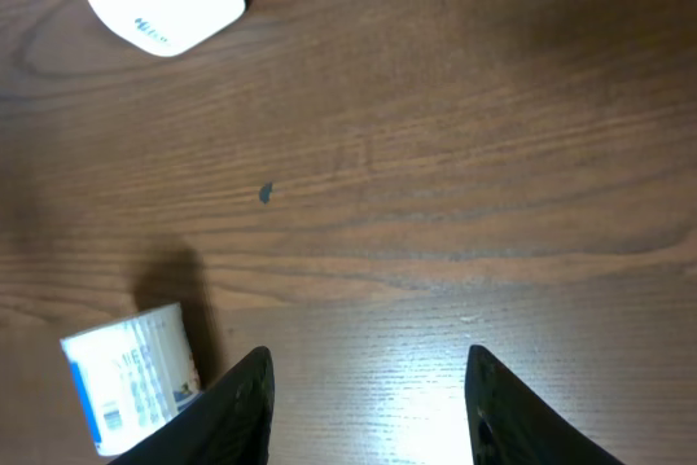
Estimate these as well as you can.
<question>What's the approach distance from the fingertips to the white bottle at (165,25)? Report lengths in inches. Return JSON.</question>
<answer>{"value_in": 9.8}</answer>
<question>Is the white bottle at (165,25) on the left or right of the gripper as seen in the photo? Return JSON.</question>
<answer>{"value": "left"}</answer>
